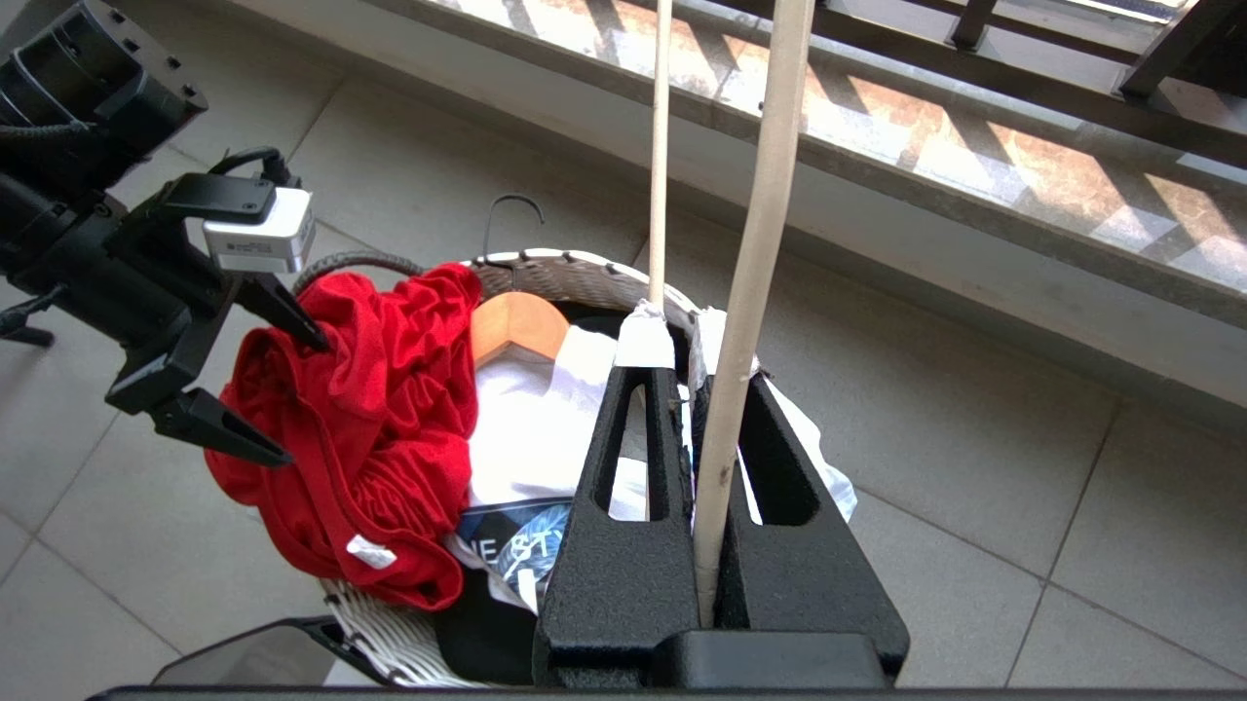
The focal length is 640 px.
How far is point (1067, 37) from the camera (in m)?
0.483
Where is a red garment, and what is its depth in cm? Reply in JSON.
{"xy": [365, 405], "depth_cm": 39.1}
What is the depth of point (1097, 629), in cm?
64.9
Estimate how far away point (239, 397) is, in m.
0.421
